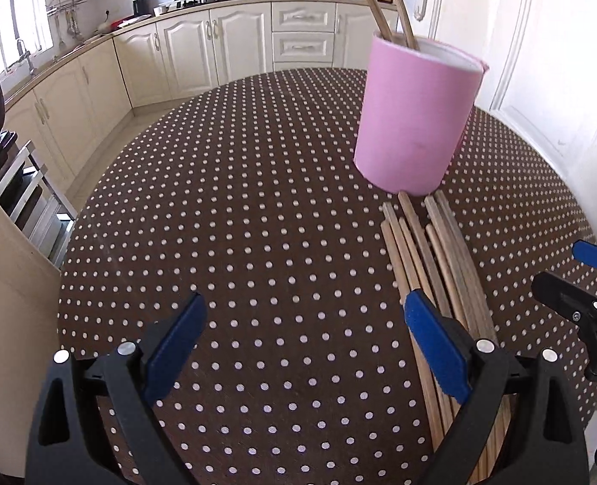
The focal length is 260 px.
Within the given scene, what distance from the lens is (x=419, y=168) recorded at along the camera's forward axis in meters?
0.161

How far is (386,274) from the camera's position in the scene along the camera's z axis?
14.5 cm

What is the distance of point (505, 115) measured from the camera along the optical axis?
0.359 m

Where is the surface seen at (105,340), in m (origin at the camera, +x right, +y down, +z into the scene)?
(-0.115, 0.061, 0.118)

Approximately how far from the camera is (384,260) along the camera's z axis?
0.495 ft

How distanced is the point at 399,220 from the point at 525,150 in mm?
265

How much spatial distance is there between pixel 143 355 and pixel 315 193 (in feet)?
0.484

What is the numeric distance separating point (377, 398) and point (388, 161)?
5.71 inches

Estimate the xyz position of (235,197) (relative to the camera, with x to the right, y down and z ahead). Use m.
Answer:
(-0.045, -0.032, 0.181)

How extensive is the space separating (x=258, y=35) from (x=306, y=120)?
154.7cm

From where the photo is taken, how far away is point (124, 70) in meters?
1.292

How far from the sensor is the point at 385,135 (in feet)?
0.503

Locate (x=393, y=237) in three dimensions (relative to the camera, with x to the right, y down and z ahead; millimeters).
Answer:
(58, -3, 155)

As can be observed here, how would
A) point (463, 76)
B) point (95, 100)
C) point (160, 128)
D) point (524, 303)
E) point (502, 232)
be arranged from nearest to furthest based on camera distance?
point (463, 76) → point (524, 303) → point (502, 232) → point (160, 128) → point (95, 100)

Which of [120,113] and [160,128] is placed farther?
[120,113]

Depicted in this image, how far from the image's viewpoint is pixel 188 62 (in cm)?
135.4

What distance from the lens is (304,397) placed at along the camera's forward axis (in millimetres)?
109

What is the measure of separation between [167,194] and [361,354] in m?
0.172

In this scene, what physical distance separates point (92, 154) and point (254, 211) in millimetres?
1774

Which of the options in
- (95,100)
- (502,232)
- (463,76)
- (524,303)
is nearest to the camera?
(463,76)

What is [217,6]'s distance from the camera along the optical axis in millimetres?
1046

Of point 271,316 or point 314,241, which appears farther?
point 314,241
